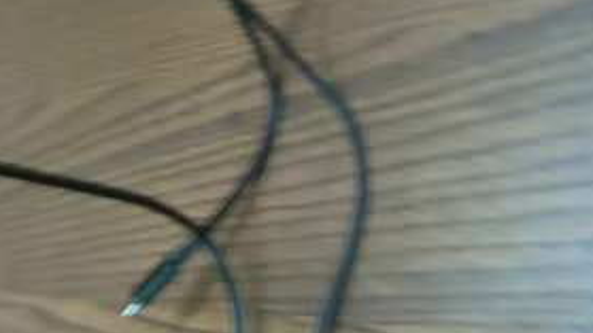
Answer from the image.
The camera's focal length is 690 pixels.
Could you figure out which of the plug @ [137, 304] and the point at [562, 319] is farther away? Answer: The plug @ [137, 304]
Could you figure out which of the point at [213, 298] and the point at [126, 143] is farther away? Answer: The point at [126, 143]
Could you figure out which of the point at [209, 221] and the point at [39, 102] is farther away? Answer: The point at [39, 102]
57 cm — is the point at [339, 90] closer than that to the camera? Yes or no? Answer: Yes
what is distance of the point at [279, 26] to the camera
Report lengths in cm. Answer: Approx. 32.3 cm
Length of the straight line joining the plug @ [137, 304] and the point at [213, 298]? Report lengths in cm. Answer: Approx. 4.9 cm
